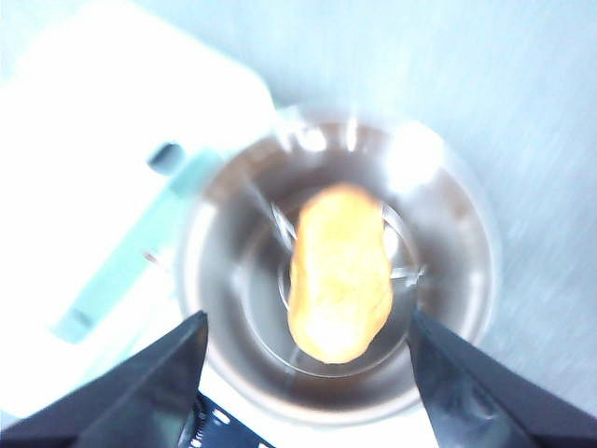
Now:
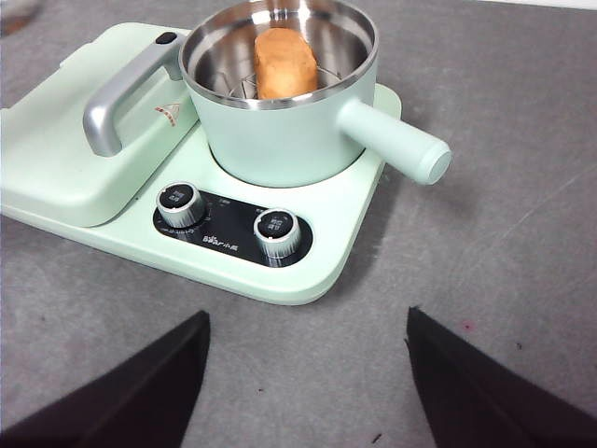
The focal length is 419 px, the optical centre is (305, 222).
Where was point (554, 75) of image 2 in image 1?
out of view
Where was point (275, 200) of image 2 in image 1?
[287, 429]
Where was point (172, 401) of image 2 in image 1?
on the gripper
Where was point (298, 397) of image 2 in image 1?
out of view
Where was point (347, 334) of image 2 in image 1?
out of view
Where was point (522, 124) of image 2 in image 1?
out of view
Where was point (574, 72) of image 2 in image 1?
out of view
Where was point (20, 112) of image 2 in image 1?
out of view
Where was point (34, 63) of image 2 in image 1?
out of view
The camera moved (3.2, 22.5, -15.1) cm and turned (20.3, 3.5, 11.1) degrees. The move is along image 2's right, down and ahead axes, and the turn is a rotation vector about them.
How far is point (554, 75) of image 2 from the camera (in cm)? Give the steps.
Match in image 1: out of view, so can't triangulate
Estimated depth: about 50.7 cm
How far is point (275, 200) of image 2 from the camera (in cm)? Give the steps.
Match in image 1: (287, 429)
Lens distortion: small
Without the rotation = (287, 429) rotated by (-20.3, -3.5, -11.1) degrees = (322, 667)
Disparity in y = 667 - 200 = 467 px
Pixels from centre = 667 - 222 = 445 px
Depth = (focal length * move down - pixels from centre * move ahead) / disparity = (419 * 22.5 - 445 * (-15.1)) / 467 = (9427.5 - (-6719.5)) / 467 = 16147 / 467 = 34.6 cm
